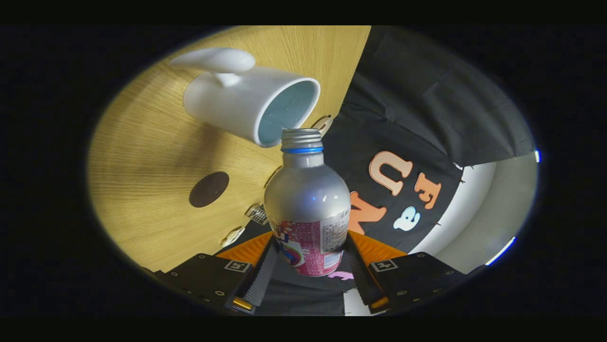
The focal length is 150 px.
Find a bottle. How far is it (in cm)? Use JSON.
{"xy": [308, 209], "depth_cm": 9.5}
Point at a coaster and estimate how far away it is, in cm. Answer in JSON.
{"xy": [208, 189], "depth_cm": 27.3}
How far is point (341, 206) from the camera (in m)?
0.10
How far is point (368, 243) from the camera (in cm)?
10.9
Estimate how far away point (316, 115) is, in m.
0.58
